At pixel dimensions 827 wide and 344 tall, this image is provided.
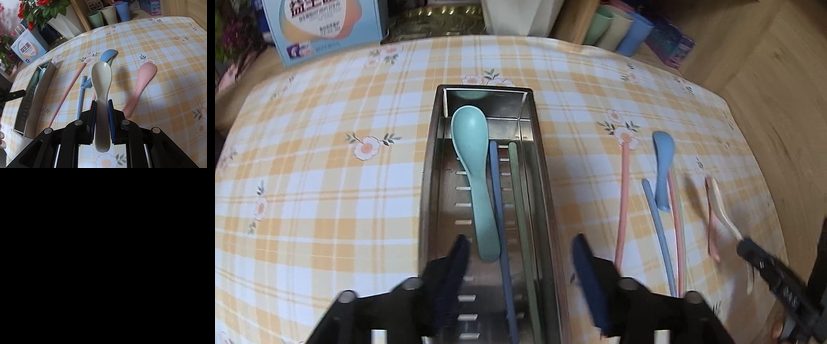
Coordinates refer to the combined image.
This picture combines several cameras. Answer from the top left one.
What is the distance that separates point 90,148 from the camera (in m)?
0.154

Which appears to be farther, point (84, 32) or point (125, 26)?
point (84, 32)

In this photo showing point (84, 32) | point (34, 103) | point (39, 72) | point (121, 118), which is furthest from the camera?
point (84, 32)

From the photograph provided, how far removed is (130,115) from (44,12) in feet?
1.485

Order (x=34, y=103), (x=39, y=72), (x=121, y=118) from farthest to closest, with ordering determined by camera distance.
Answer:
1. (x=39, y=72)
2. (x=34, y=103)
3. (x=121, y=118)

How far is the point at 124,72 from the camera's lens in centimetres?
22.5

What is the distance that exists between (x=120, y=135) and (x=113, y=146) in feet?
0.330

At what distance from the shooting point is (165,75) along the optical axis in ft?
0.604

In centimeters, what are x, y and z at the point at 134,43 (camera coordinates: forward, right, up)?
(27.5, 9.8, 12.5)

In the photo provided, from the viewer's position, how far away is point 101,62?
6.34 inches

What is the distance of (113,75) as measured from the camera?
232mm

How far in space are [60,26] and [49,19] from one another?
6.9cm

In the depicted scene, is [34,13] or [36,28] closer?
[34,13]

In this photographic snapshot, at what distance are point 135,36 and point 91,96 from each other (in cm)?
24.4

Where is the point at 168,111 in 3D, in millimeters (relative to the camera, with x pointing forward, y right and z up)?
(144, 116, -50)

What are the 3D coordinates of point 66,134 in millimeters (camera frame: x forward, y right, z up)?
(64, -28, -39)

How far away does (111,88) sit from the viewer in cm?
21.4

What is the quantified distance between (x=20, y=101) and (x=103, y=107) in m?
0.441

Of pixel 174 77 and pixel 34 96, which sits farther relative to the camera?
pixel 34 96

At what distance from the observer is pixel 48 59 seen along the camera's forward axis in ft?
1.415

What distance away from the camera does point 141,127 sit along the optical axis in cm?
14.8

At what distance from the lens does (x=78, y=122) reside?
0.260 ft

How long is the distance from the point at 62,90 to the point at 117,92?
157 mm
